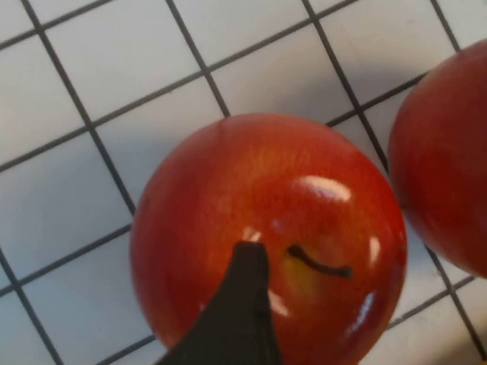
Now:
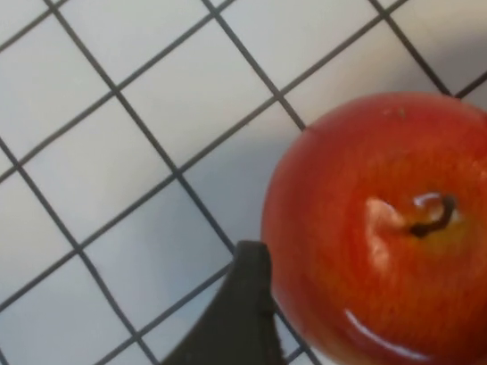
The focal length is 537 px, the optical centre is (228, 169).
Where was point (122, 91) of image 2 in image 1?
[47, 32]
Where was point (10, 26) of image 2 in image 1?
out of view
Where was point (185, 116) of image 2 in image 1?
[108, 71]
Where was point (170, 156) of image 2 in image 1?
[86, 108]
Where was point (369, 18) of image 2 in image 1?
[300, 18]
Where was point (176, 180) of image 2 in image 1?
[86, 134]
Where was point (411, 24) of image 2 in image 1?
[336, 33]
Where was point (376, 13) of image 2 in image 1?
[307, 16]
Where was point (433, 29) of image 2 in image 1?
[353, 42]
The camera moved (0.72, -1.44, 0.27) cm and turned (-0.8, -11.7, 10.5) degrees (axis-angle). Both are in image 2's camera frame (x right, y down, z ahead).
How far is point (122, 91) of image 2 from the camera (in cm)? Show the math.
Same point in image 1: (47, 32)
Lens distortion: small
Corrected for the turn = (47, 32) rotated by (0.8, 11.7, -10.5) degrees = (141, 55)
Shift in y = 55 - 91 = -36 px
Pixels from centre = 55 - 169 = -114 px
Depth = (focal length · move down - pixels from centre · move ahead) / shift = (537 · (-1.44) - (-114) · 0.27) / (-36) = (-773.28 - (-30.78)) / (-36) = -742.5 / (-36) = 20.6 cm
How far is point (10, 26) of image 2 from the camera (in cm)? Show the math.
Same point in image 1: out of view, so can't triangulate
Depth ≈ 21.6 cm
